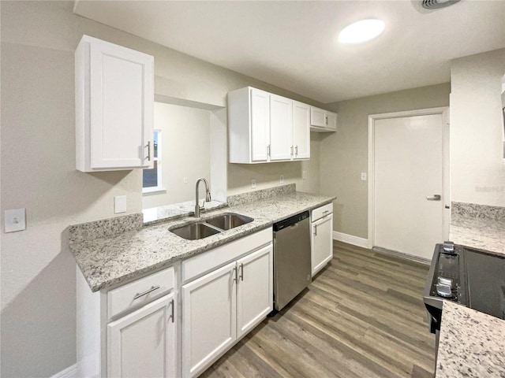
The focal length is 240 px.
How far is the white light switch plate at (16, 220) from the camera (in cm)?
137.3
